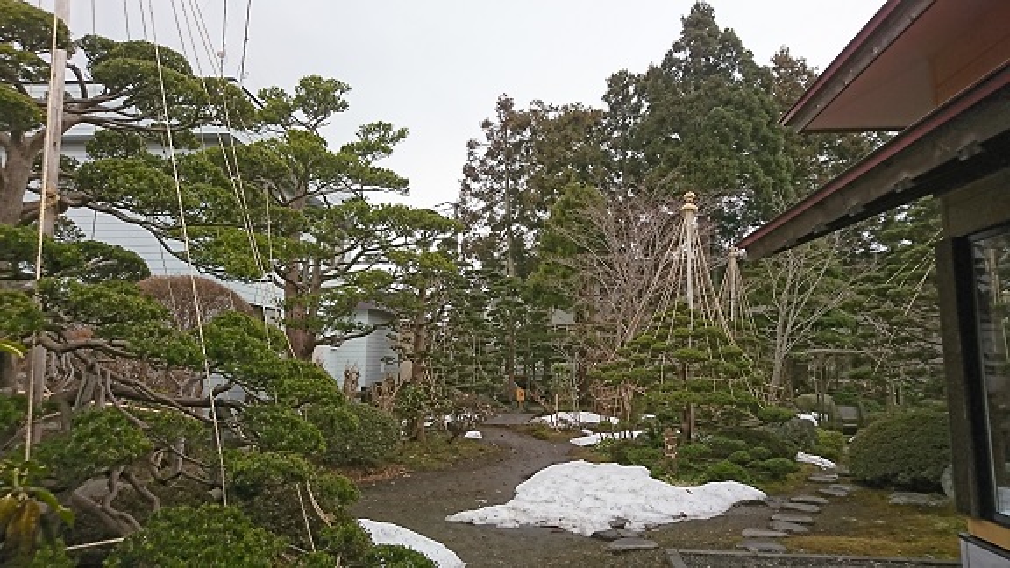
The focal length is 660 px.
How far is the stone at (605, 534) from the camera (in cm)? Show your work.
Endpoints: (590, 537), (620, 533)
Real size ≈ 27.6 cm
Size in pixels = √((620 − 590)² + (537 − 533)²) = 30 px
Distance from the camera = focal length × real size ÷ size in pixels = 660 × 27.6 ÷ 30 = 607.2 cm
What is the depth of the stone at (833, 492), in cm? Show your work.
Endpoints: (818, 489), (848, 494)
Real size ≈ 37.0 cm
Size in pixels = √((848 − 818)² + (494 − 489)²) = 30 px
Distance from the camera = focal length × real size ÷ size in pixels = 660 × 37.0 ÷ 30 = 814.0 cm
